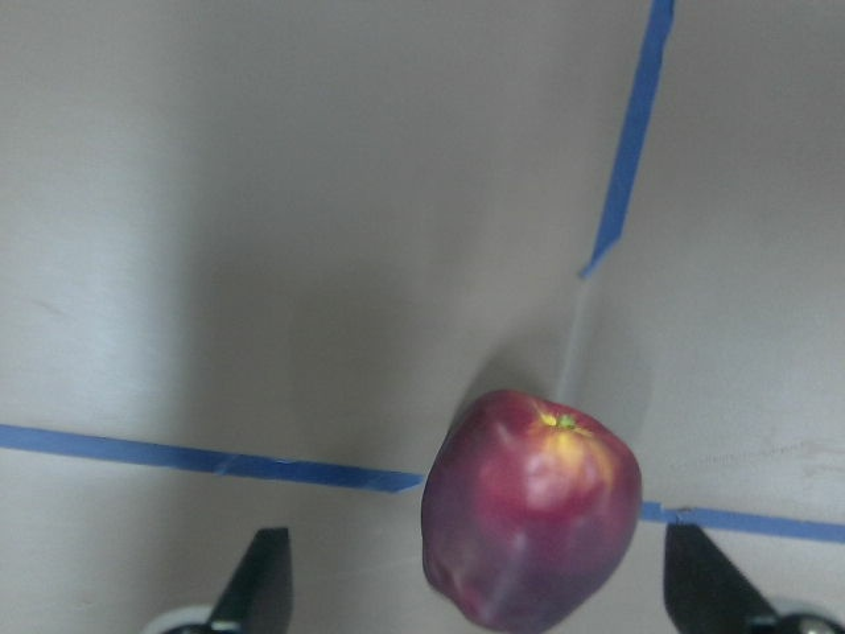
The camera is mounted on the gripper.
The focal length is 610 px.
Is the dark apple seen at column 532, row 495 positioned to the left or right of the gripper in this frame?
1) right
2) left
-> 1)
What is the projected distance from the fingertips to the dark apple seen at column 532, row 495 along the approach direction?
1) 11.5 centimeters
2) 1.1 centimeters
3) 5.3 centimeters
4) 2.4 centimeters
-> 3)
